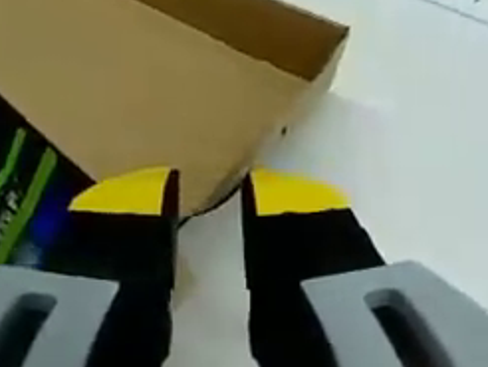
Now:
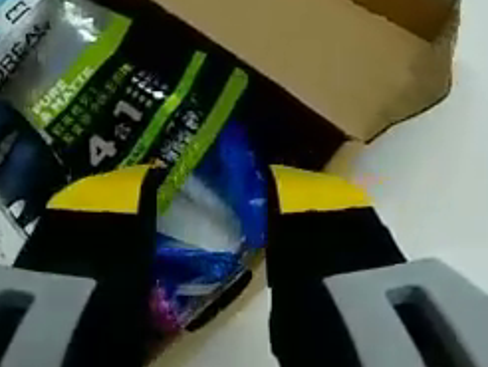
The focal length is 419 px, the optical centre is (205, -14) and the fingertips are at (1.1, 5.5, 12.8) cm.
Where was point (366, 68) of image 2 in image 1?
[229, 119]
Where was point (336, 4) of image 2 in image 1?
[208, 57]
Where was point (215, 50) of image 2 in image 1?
[31, 131]
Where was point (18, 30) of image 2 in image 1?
out of view
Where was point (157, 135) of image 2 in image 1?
out of view
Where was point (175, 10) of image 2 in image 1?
[19, 84]
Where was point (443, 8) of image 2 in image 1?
[327, 46]
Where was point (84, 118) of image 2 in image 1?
out of view
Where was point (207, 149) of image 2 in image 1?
[21, 230]
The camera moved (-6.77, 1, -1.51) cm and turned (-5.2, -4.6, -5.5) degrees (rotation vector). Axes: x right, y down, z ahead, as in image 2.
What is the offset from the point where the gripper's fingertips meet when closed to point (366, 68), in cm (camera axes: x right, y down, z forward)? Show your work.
In image 1: (229, 119)
Lens distortion: too large to triangulate
Depth by eye ≈ 19.2 cm
Right of the camera ≈ 7.9 cm
Down from the camera ≈ 4.0 cm
Offset = (right, down, depth) - fingertips = (7.9, 4.0, 19.2) - (1.1, 5.5, 12.8) = (6.8, -1.5, 6.4) cm
Is that point where the fingertips would close? no
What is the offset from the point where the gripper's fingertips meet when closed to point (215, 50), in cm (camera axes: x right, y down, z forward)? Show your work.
In image 1: (31, 131)
Lens distortion: too large to triangulate
Depth by eye ≈ 18.1 cm
Right of the camera = (x - centre x) × depth / focal length = (215 - 205) × 18.1 / 419 = 0.4 cm
Down from the camera = (y - centre y) × depth / focal length = (50 - (-14)) × 18.1 / 419 = 2.8 cm
Offset = (right, down, depth) - fingertips = (0.4, 2.8, 18.1) - (1.1, 5.5, 12.8) = (-0.7, -2.7, 5.3) cm
Is that point where the fingertips would close? no
